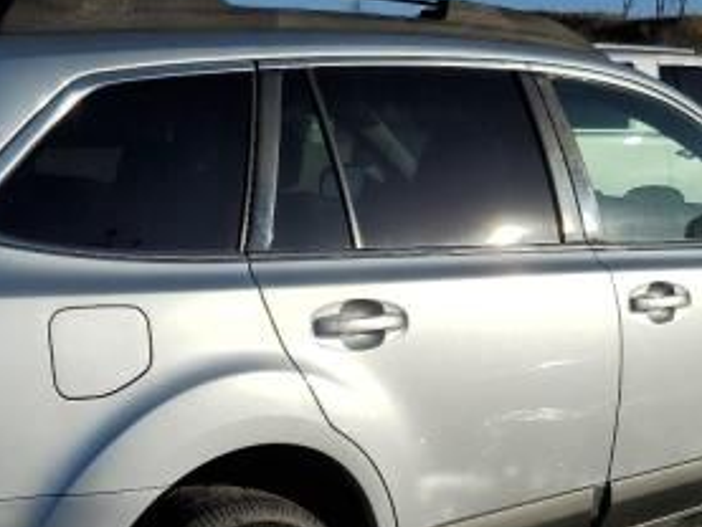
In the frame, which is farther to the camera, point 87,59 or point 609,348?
point 609,348

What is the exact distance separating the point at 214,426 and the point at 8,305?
1.62 feet

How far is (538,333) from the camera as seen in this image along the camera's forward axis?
3.51 m

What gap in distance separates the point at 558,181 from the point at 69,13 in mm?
1438

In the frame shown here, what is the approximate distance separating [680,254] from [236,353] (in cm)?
169

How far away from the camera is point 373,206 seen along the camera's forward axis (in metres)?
3.33

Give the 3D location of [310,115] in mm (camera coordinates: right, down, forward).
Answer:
(-96, -343, 3275)

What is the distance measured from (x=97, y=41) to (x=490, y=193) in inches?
45.2

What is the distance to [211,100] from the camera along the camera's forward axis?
3.09 m

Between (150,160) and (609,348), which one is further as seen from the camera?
(609,348)

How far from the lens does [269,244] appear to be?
10.0 feet

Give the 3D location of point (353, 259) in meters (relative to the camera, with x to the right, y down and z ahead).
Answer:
(0.00, -0.01, 3.20)

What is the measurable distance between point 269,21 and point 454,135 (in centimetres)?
58

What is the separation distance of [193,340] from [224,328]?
0.09 metres

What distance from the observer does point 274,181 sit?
3131 millimetres

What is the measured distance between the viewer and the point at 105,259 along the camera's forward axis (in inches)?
108

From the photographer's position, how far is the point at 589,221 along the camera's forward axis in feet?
12.6

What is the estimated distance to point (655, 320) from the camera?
3844mm

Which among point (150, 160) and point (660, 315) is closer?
point (150, 160)

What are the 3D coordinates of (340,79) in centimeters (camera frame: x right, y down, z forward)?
(-3, -44, 338)

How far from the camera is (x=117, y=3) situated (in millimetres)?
3108
